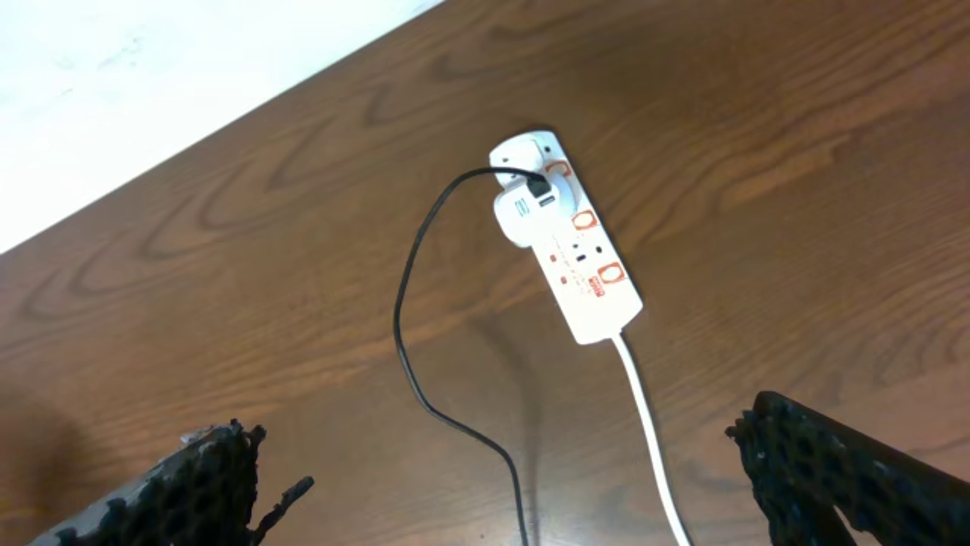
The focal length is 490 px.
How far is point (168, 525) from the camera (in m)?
0.07
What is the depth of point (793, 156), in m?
0.44
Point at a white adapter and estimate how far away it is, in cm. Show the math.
Pixel: (547, 214)
Endpoints: (506, 140), (611, 335)
Apparent size = sqrt((611 - 506)^2 + (335 - 140)^2) = 221 px
Actual size: about 20.6 cm
Depth = focal length * actual size / apparent size = 490 * 20.6 / 221 = 45.7 cm
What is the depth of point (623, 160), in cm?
47.3
